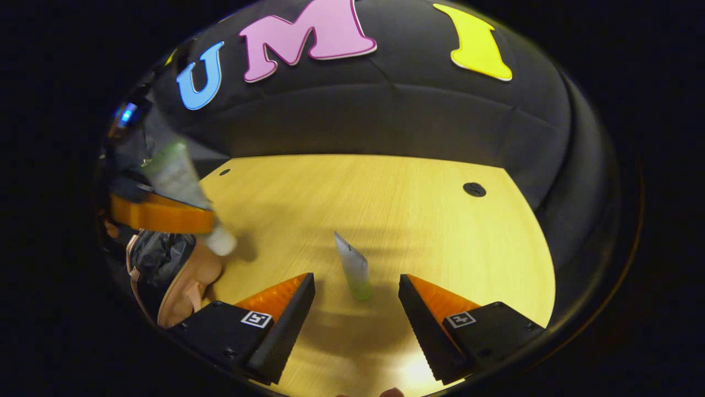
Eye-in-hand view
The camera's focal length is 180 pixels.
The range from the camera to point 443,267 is 19 centimetres.
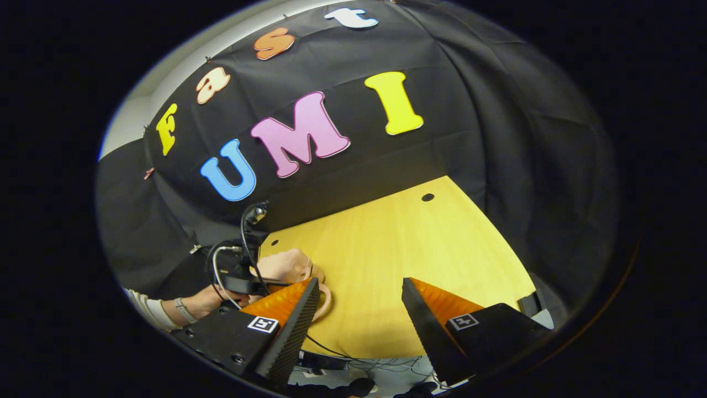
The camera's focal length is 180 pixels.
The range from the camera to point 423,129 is 61 centimetres.
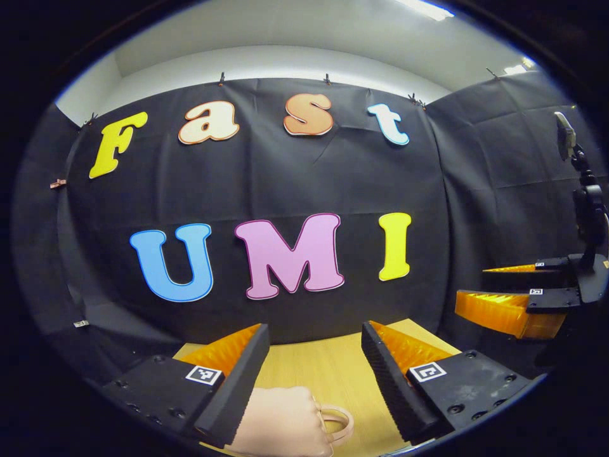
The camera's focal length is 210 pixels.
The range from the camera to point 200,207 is 56 centimetres.
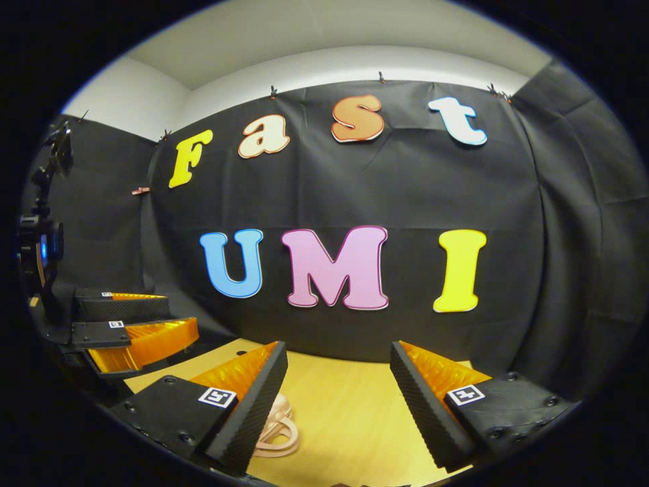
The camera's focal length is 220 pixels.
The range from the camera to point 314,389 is 58 centimetres.
